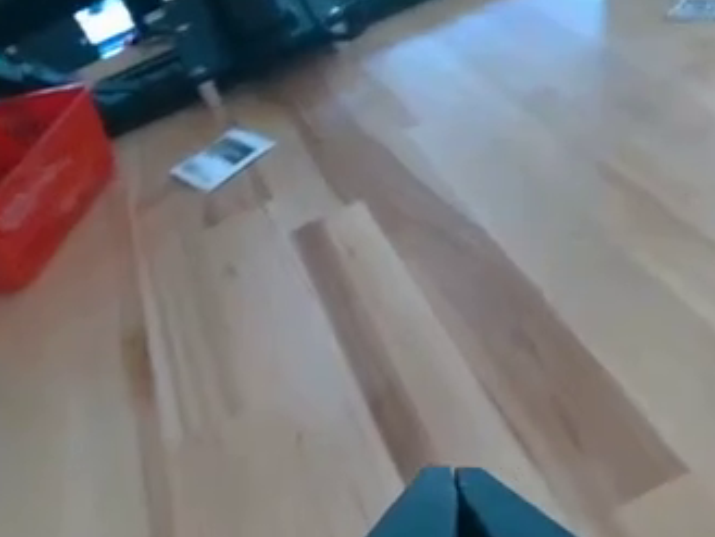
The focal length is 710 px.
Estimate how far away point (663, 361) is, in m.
0.26
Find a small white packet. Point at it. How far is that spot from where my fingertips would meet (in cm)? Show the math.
Where the fingertips would meet: pixel (463, 494), depth ≈ 10.9 cm
Small white packet: pixel (242, 144), depth ≈ 47.2 cm
Ahead = object depth − fingertip depth = 47.2 − 10.9 = 36.3 cm
Right of the fingertips ≈ -11.3 cm
Down from the fingertips ≈ -17.3 cm
Straight-line distance = √(ahead² + right² + down²) = √(36.3² + (-11.3)² + (-17.3)²) = 41.8 cm
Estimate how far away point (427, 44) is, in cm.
49.7
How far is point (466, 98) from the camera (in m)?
0.43
